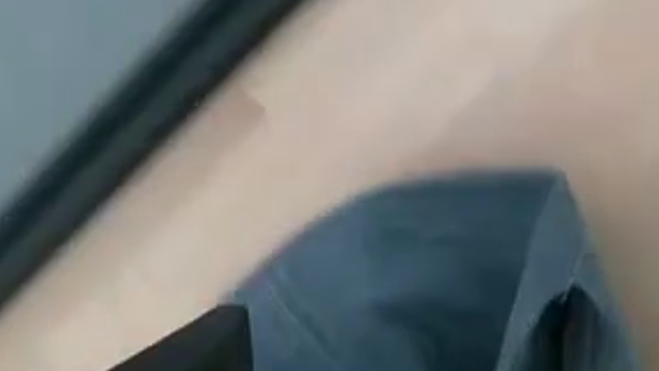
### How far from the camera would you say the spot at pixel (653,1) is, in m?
Somewhere near 0.206 m.

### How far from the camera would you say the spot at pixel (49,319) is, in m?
Somewhere near 0.281 m.

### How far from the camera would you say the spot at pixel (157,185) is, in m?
Somewhere near 0.262 m.

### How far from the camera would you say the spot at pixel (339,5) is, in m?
Somewhere near 0.237 m.

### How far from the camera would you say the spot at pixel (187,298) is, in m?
Somewhere near 0.261 m.

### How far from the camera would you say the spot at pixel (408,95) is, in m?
Somewhere near 0.231 m.

